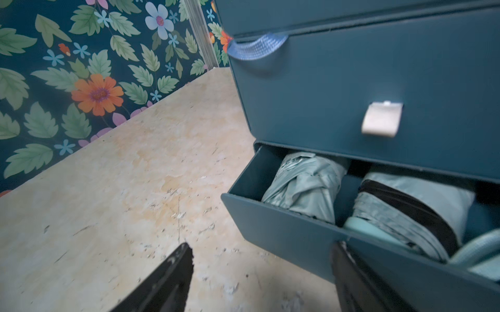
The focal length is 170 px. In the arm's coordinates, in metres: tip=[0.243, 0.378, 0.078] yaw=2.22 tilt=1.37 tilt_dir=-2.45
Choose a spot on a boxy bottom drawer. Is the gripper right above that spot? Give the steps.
Boxy bottom drawer: pixel (283, 223)
Where the gripper would land: (275, 294)
Gap right in the picture ~ 0.016 m
Gap up in the picture ~ 0.022 m
Picture right, in the arm's axes = (cos(yaw), sin(yaw)) = (cos(2.22), sin(2.22)) = (-0.605, 0.797)
Picture up, in the arm's axes = (-sin(yaw), cos(yaw)) = (-0.797, -0.605)
Move = gap right * picture right + gap up * picture up = 0.016 * (-0.605, 0.797) + 0.022 * (-0.797, -0.605) = (-0.027, -0.001) m
Goal = tip + move = (0.243, 0.378) + (-0.027, -0.001) = (0.216, 0.377) m
Distance to move = sqrt((-0.027)**2 + (-0.001)**2) = 0.027 m
Lined up (within 0.02 m)? 0.027 >= 0.02, so no
